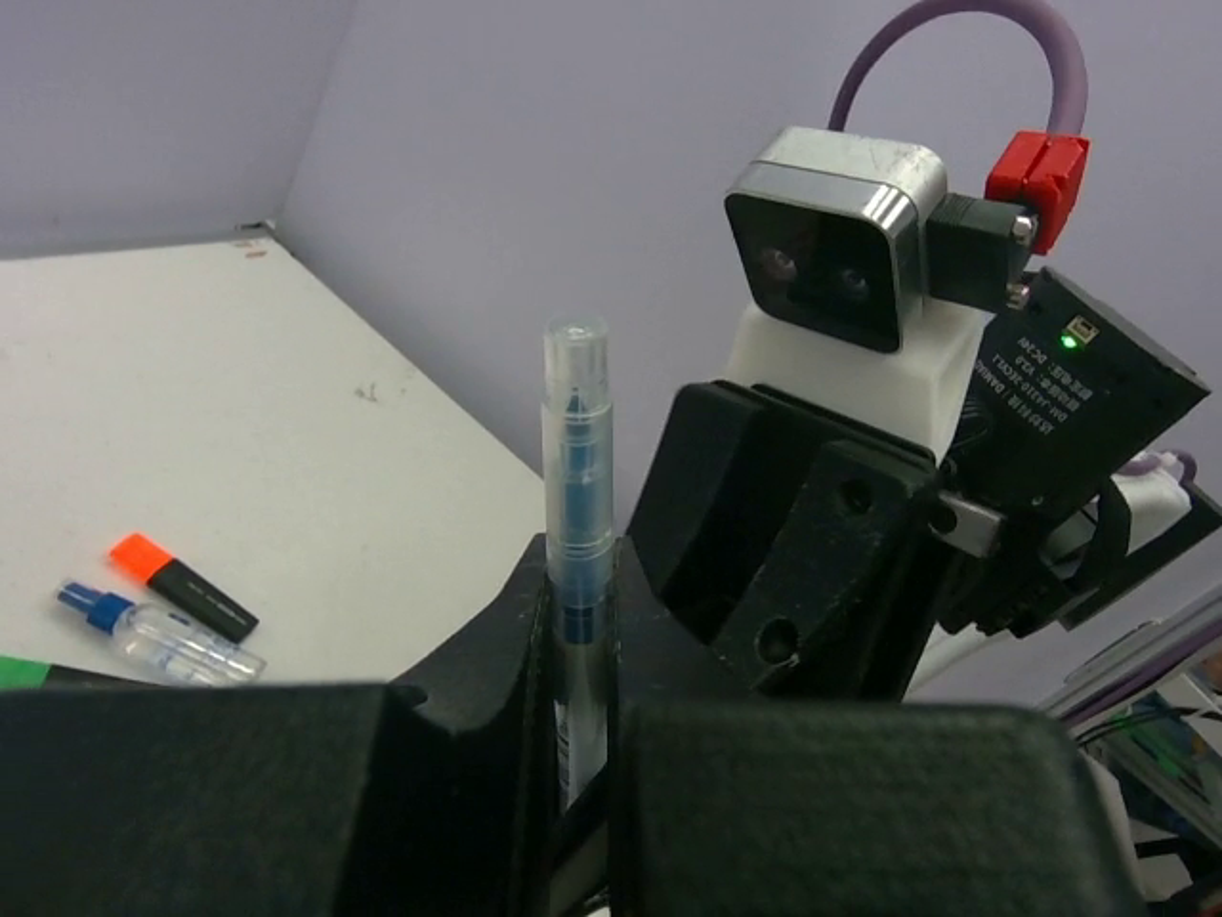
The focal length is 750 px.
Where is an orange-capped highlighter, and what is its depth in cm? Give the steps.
Position in the image: (182, 583)
Edge pixels: (116, 543), (251, 633)
Apparent size = √((251 - 116)² + (633 - 543)²) = 162 px
Real size ≈ 10.9 cm
Depth = focal length · real size / apparent size = 750 · 10.9 / 162 = 50.5 cm
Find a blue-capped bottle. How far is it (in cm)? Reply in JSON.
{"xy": [153, 637], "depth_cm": 46.2}
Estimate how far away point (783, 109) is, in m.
0.67
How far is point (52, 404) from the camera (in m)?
0.56
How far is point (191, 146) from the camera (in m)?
0.76
